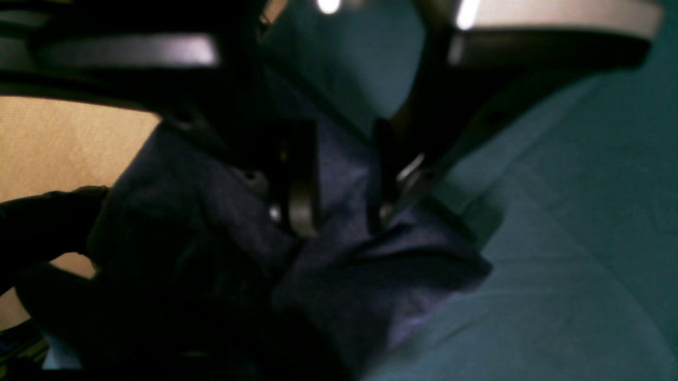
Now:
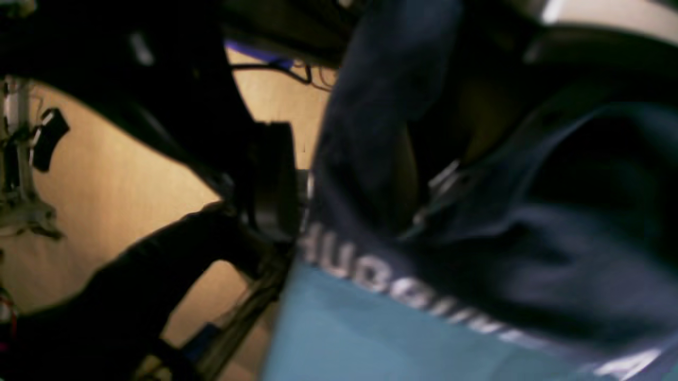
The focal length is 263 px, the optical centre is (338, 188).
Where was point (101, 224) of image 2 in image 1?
out of view
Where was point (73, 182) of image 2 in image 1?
out of view
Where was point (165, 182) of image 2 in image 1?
[44, 149]
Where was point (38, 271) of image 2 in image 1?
out of view
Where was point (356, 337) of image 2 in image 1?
out of view
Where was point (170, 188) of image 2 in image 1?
[47, 156]
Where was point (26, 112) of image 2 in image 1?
out of view
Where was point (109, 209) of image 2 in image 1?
out of view
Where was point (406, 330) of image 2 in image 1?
out of view
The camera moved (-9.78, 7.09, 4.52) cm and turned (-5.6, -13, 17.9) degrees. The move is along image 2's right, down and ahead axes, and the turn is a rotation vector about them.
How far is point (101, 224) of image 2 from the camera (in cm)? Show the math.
In image 1: out of view, so can't triangulate
Estimated depth ≈ 136.6 cm
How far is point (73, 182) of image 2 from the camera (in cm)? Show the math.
In image 1: out of view, so can't triangulate
Estimated depth ≈ 132.9 cm
